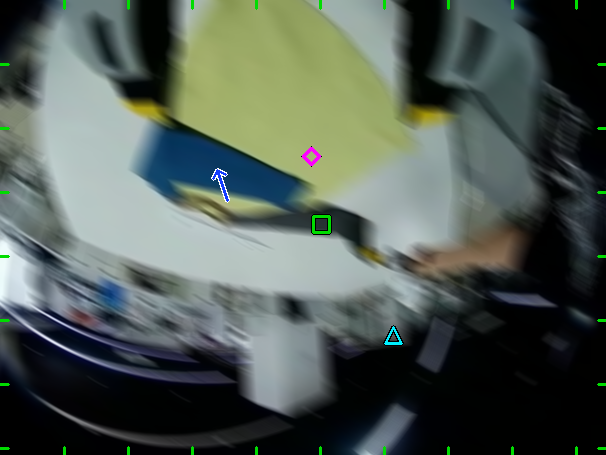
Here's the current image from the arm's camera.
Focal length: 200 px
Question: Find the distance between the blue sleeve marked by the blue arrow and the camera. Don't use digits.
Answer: thirty-three centimetres

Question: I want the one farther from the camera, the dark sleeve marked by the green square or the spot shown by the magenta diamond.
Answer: the dark sleeve marked by the green square

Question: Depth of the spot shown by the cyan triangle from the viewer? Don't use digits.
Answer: four hundred eighty-two centimetres

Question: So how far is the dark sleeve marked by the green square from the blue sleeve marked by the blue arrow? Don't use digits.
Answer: thirty centimetres

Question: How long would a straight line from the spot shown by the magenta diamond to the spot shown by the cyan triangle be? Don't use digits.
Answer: six hundred seventy-nine centimetres

